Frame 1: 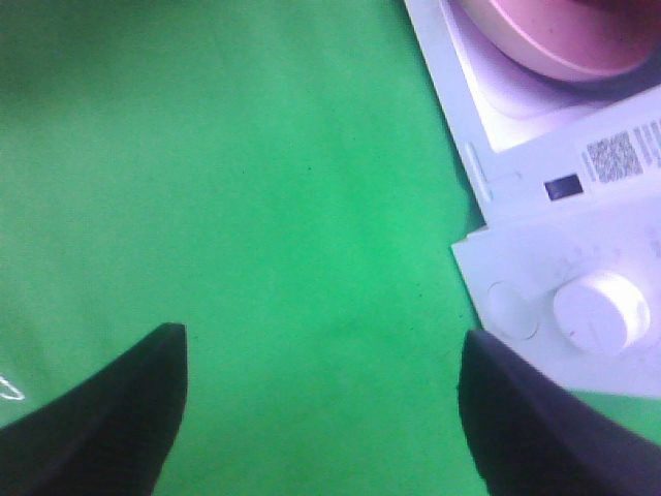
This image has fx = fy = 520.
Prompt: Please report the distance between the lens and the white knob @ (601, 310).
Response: About 23.0 cm from the camera.

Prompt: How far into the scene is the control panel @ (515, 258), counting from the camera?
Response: The depth is 27.2 cm.

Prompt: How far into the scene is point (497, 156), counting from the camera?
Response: Looks like 28.8 cm.

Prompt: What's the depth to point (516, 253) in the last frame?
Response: It's 27.1 cm away.

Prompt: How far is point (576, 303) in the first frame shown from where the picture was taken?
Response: Around 23.9 cm.

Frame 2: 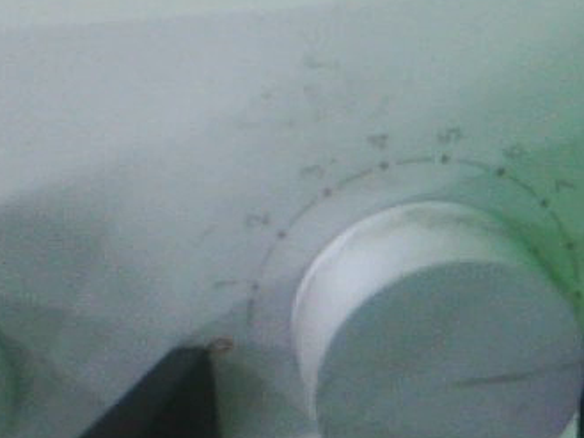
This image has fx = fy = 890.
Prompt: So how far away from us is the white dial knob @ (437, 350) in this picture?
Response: Around 10.9 cm.

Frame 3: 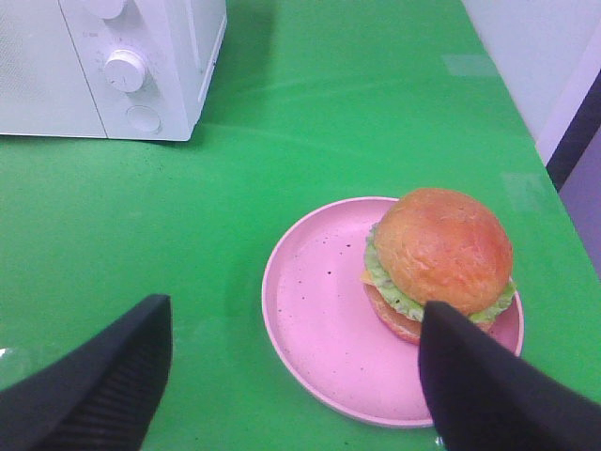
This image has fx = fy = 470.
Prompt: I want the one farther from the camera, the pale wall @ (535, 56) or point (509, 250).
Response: The pale wall @ (535, 56) is further away.

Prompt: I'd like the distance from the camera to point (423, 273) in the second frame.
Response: 10.5 cm.

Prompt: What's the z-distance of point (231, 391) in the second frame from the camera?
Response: About 12.8 cm.

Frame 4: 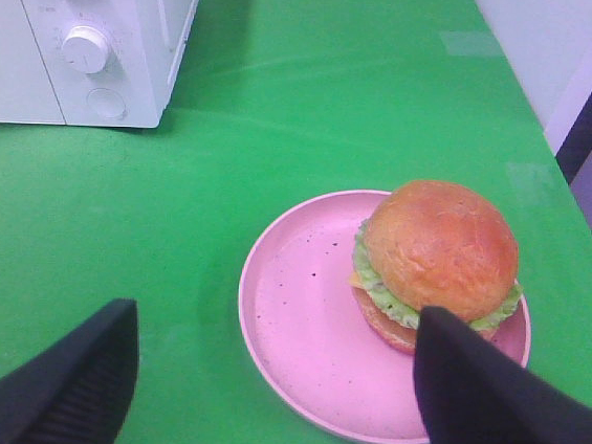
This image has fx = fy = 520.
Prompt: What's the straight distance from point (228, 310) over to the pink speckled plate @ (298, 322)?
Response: Estimated: 5.6 cm.

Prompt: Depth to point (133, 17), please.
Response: About 42.5 cm from the camera.

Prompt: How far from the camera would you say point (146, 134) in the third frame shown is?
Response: Point (146, 134) in the third frame shown sits about 51.7 cm away.

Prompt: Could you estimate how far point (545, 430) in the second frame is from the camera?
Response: 11.5 cm, roughly.

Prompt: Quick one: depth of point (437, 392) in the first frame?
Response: It's about 31.9 cm away.

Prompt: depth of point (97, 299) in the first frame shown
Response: Depth: 25.2 cm.

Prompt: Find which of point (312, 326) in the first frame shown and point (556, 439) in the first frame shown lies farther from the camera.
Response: Point (312, 326) in the first frame shown is farther.

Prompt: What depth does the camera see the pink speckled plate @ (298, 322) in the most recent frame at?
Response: Somewhere near 40.5 cm.

